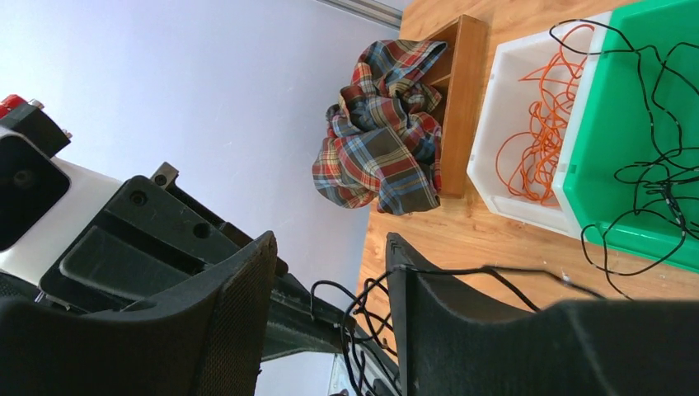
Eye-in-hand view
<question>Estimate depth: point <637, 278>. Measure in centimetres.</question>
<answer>Depth: 29.2 centimetres.</answer>
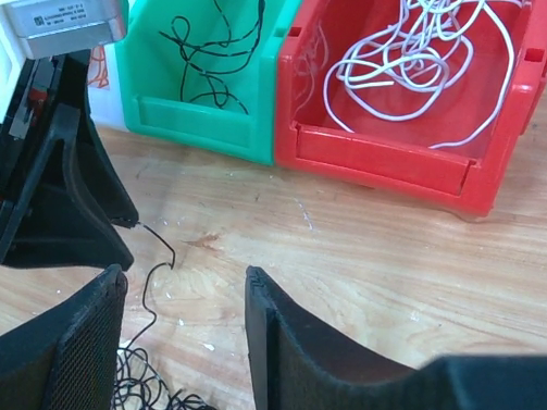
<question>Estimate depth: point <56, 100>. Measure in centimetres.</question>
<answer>Depth: 20.4 centimetres.</answer>
